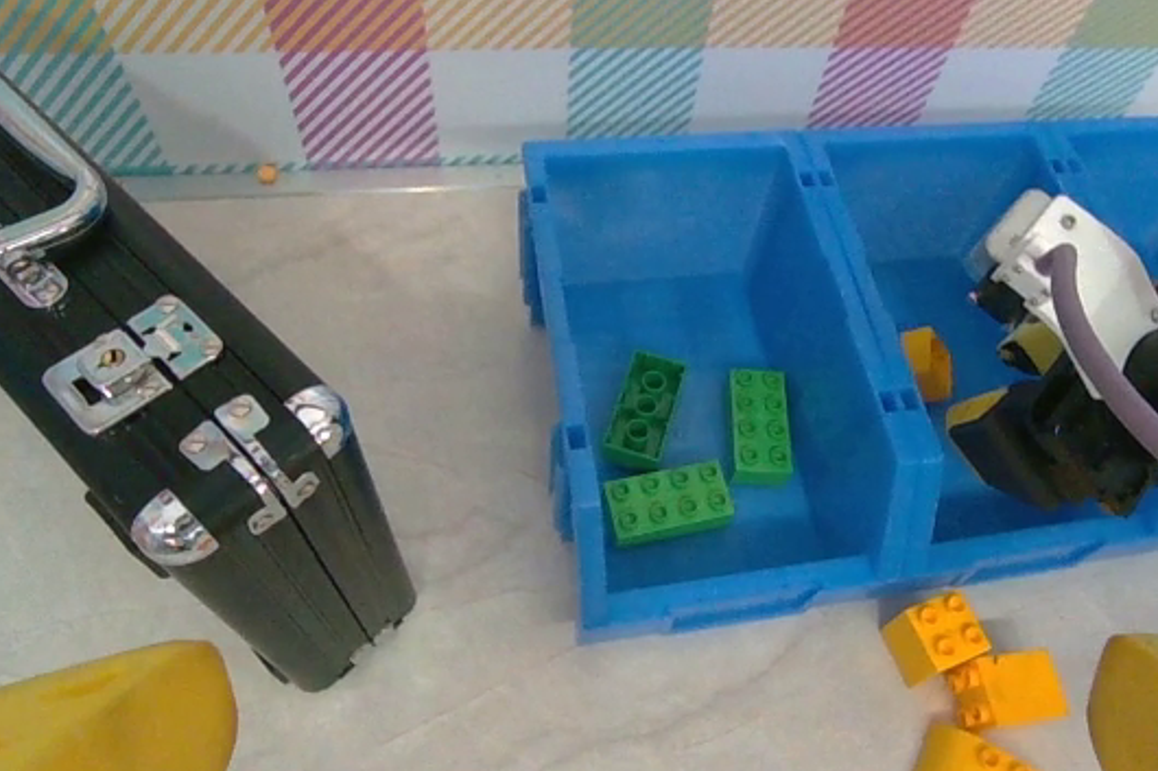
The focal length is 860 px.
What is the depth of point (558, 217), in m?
0.476
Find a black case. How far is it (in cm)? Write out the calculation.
Pixel: (164, 426)
Edge pixels: (63, 457), (225, 289)
Span in pixels = sqrt((225 - 63)**2 + (457 - 289)**2) = 233 px
Actual span ~ 6.3 cm
Distance from the camera = focal length * actual span / span in pixels = 860 * 6.3 / 233 = 23.3 cm
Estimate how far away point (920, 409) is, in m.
0.388
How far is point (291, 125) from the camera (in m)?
0.552
